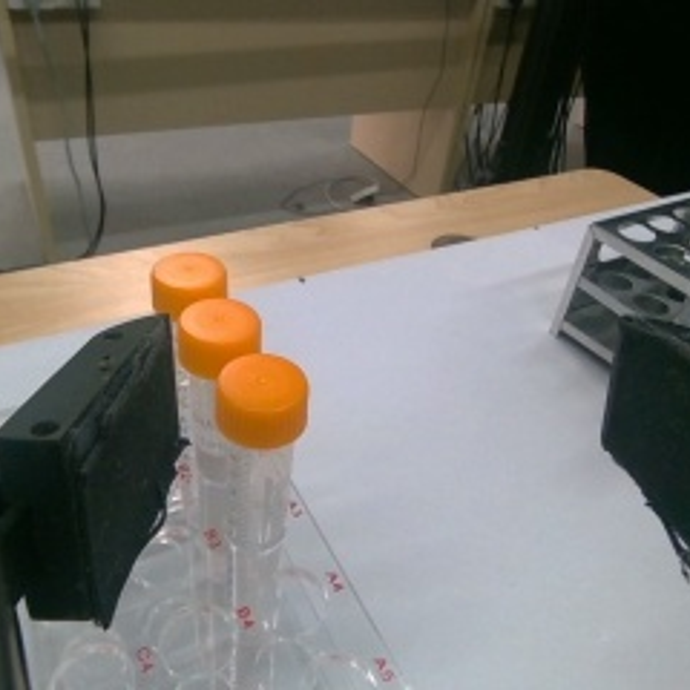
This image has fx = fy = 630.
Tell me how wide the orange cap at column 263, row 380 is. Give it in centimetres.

1.9 cm

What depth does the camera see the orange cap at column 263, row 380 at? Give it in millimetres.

139 mm

